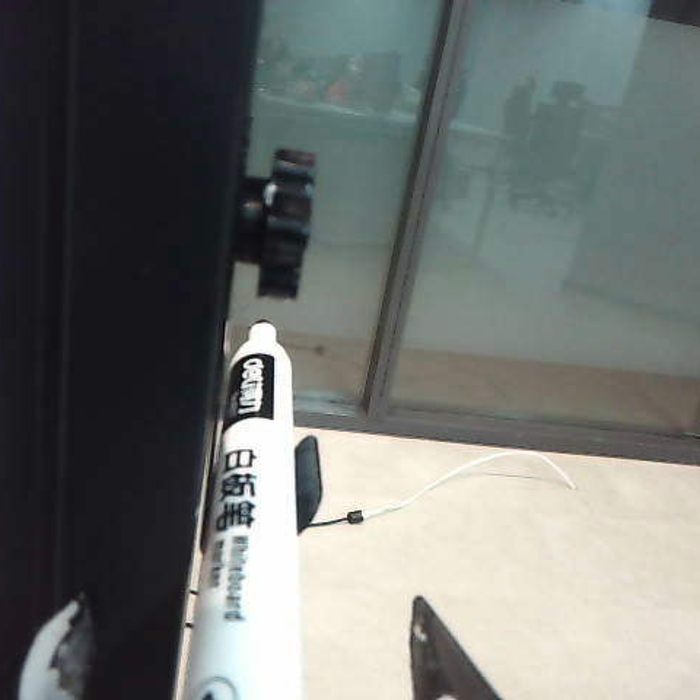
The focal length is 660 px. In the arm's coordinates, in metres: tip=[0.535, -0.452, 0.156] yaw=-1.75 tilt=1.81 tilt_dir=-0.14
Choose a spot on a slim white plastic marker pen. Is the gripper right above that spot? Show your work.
Slim white plastic marker pen: pixel (253, 511)
Where the gripper would land: (254, 606)
Error right in the image ≈ -0.003 m
Error up in the image ≈ 0.010 m
Image right, in the arm's axes = (cos(yaw), sin(yaw)) = (cos(-1.75), sin(-1.75)) = (-0.178, -0.984)
Image up, in the arm's axes = (-sin(yaw), cos(yaw)) = (0.984, -0.178)
Move = error right · image right + error up · image up = -0.003 · (-0.178, -0.984) + 0.010 · (0.984, -0.178) = (0.010, 0.001) m
Target = tip + move = (0.535, -0.452) + (0.010, 0.001) = (0.545, -0.451) m
Distance to move = √(0.010² + 0.001²) = 0.010 m
Lined up (within 0.02 m)? 0.010 < 0.02, so yes
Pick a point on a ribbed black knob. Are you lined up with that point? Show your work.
Ribbed black knob: pixel (279, 220)
Where the gripper would land: (254, 606)
Error right in the image ≈ -0.005 m, ignoring height (the point only appears right of the landing spot because of the viewpoint)
Error up in the image ≈ 0.011 m
Image right, in the arm's axes = (cos(yaw), sin(yaw)) = (cos(-1.75), sin(-1.75)) = (-0.178, -0.984)
Image up, in the arm's axes = (-sin(yaw), cos(yaw)) = (0.984, -0.178)
Move = error right · image right + error up · image up = -0.005 · (-0.178, -0.984) + 0.011 · (0.984, -0.178) = (0.012, 0.003) m
Target = tip + move = (0.535, -0.452) + (0.012, 0.003) = (0.547, -0.449) m
Distance to move = √(0.012² + 0.003²) = 0.012 m
Lined up (within 0.02 m)? 0.012 < 0.02, so yes
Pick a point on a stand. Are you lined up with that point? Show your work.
Stand: pixel (111, 352)
Where the gripper would land: (254, 606)
Error right in the image ≈ -0.025 m
Error up in the image ≈ 0.006 m
Image right, in the arm's axes = (cos(yaw), sin(yaw)) = (cos(-1.75), sin(-1.75)) = (-0.178, -0.984)
Image up, in the arm's axes = (-sin(yaw), cos(yaw)) = (0.984, -0.178)
Move = error right · image right + error up · image up = -0.025 · (-0.178, -0.984) + 0.006 · (0.984, -0.178) = (0.010, 0.024) m
Target = tip + move = (0.535, -0.452) + (0.010, 0.024) = (0.545, -0.428) m
Distance to move = √(0.010² + 0.024²) = 0.026 m
Lined up (within 0.02 m)? 0.026 ≥ 0.02, so no
